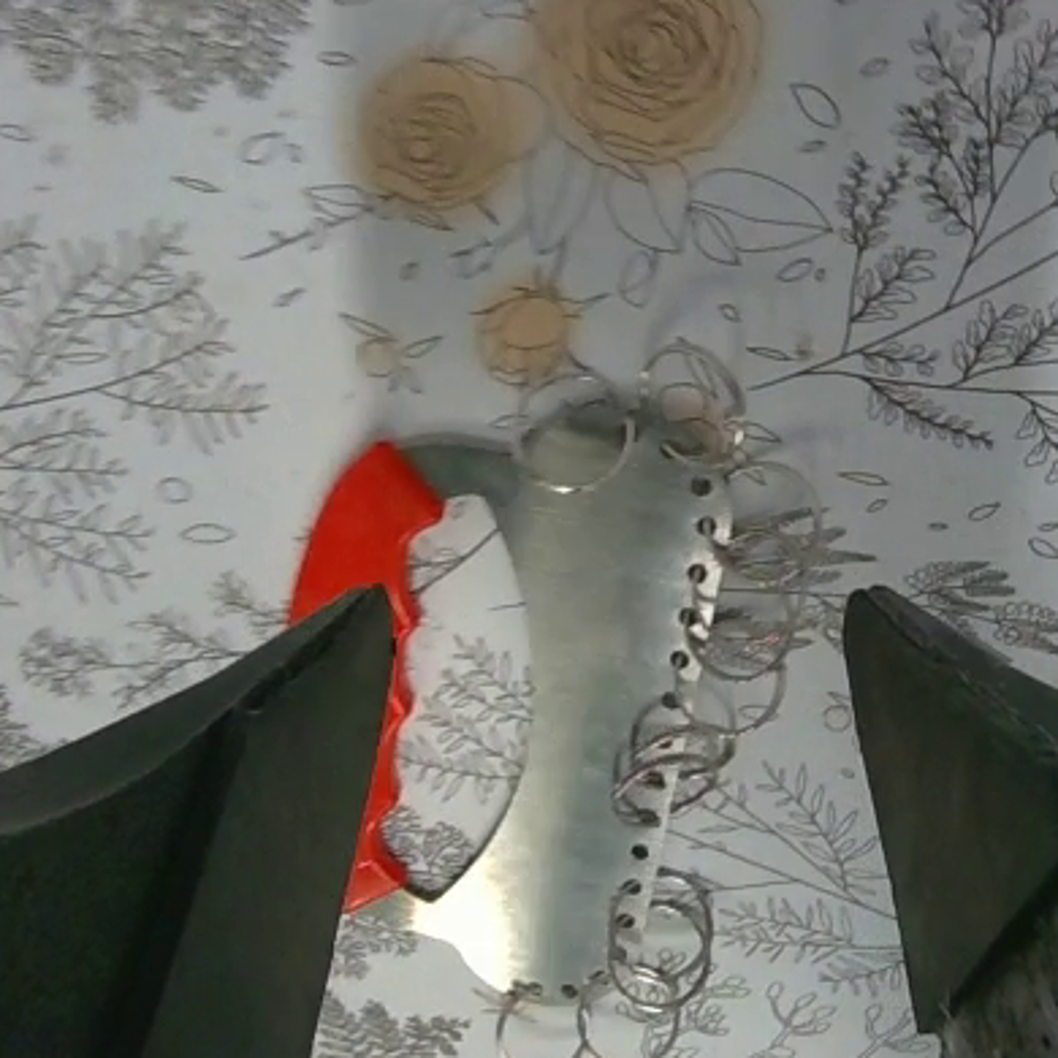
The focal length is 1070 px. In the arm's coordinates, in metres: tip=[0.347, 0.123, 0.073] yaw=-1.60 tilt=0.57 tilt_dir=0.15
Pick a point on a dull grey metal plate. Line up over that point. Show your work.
Dull grey metal plate: at (606, 557)
Going straight down, the gripper lands at: (662, 473)
Error right in the image ≈ -0.011 m
Error up in the image ≈ -0.018 m
Image right, in the arm's axes = (cos(yaw), sin(yaw)) = (cos(-1.60), sin(-1.60)) = (-0.029, -1.000)
Image up, in the arm's axes = (-sin(yaw), cos(yaw)) = (1.000, -0.029)
Move = error right × image right + error up × image up = -0.011 × (-0.029, -1.000) + (-0.018) × (1.000, -0.029) = (-0.018, 0.012) m
Goal = tip + move = (0.347, 0.123) + (-0.018, 0.012) = (0.329, 0.135) m
Length of the move = √((-0.018)² + 0.012²) = 0.022 m
Lined up before moving (within 0.02 m)? 0.022 ≥ 0.02, so no
